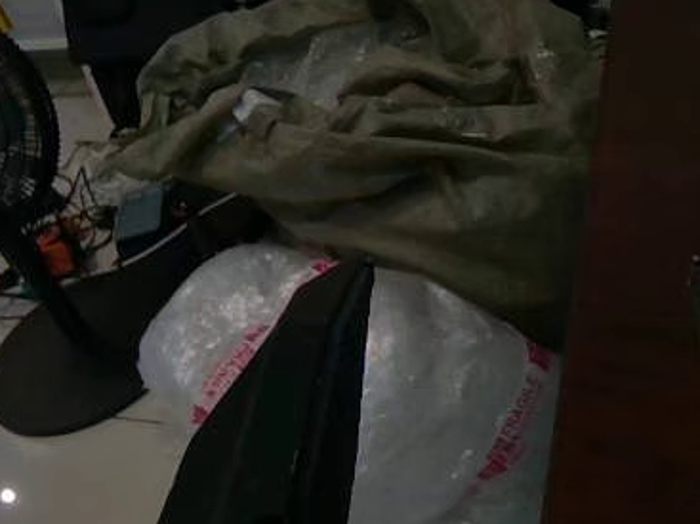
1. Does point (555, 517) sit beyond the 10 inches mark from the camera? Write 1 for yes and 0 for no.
0
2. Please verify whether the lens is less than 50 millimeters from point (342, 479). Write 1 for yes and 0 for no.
0
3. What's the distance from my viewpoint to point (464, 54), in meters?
I'd estimate 0.94 meters.
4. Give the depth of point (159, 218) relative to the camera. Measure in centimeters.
About 139 centimeters from the camera.
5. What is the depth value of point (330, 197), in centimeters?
83 centimeters or so.
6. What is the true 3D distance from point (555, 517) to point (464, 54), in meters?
Estimated: 0.84 meters.
